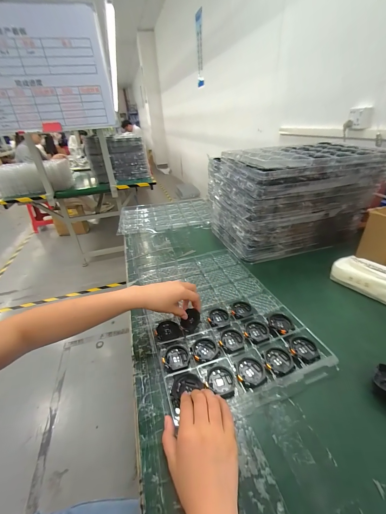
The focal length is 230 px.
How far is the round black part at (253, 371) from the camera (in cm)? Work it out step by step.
Edge pixels: (252, 358), (252, 389)
True size ~ 5.5 cm
Size in the image = 389 - 358 = 31 px
Depth = focal length * true size / size in the image = 230 * 5.5 / 31 = 40.8 cm
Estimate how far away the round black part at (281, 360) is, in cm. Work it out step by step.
Edge pixels: (265, 362), (293, 362)
True size ~ 5.2 cm
Size in the image = 293 - 265 = 28 px
Depth = focal length * true size / size in the image = 230 * 5.2 / 28 = 42.7 cm
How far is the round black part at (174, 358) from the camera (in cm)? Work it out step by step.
Edge pixels: (162, 358), (189, 358)
True size ~ 5.2 cm
Size in the image = 189 - 162 = 27 px
Depth = focal length * true size / size in the image = 230 * 5.2 / 27 = 44.3 cm
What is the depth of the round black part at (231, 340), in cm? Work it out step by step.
Edge pixels: (218, 342), (244, 342)
True size ~ 5.1 cm
Size in the image = 244 - 218 = 26 px
Depth = focal length * true size / size in the image = 230 * 5.1 / 26 = 45.1 cm
